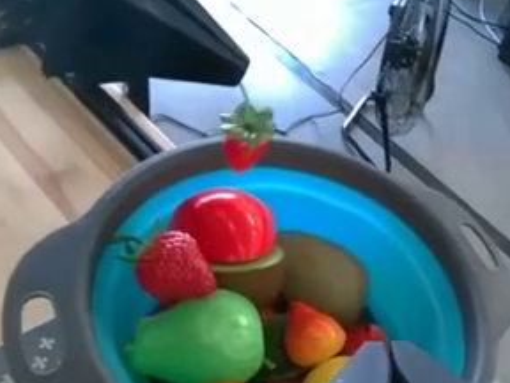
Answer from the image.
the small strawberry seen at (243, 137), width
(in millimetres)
25

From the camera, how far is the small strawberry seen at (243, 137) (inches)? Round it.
11

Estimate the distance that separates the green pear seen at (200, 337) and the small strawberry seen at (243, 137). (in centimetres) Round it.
10

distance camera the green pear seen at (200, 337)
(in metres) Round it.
0.25

